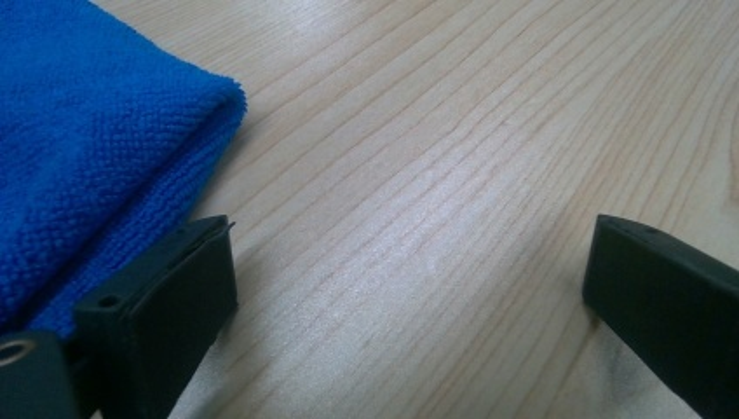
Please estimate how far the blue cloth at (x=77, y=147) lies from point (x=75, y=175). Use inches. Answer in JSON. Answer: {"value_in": 0.3}
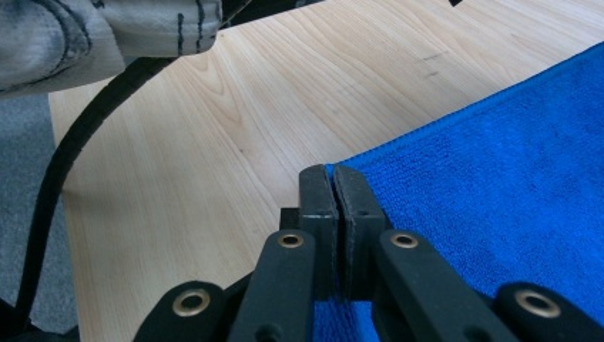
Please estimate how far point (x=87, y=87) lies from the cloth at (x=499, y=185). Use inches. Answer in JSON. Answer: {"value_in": 12.9}
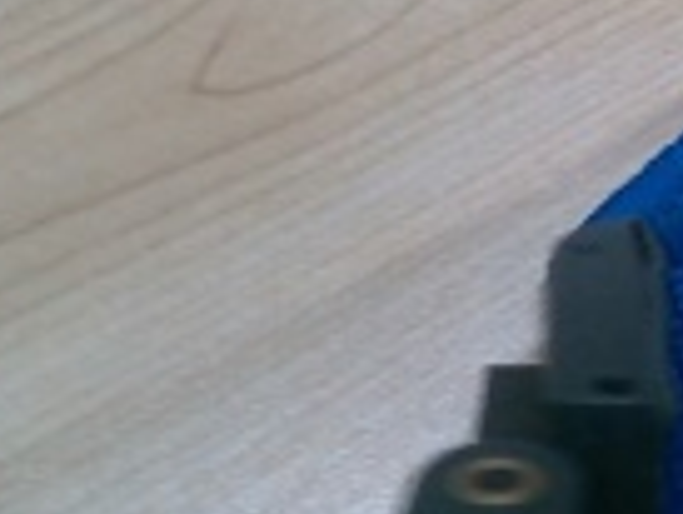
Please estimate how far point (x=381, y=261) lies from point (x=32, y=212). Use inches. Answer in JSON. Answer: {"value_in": 1.4}
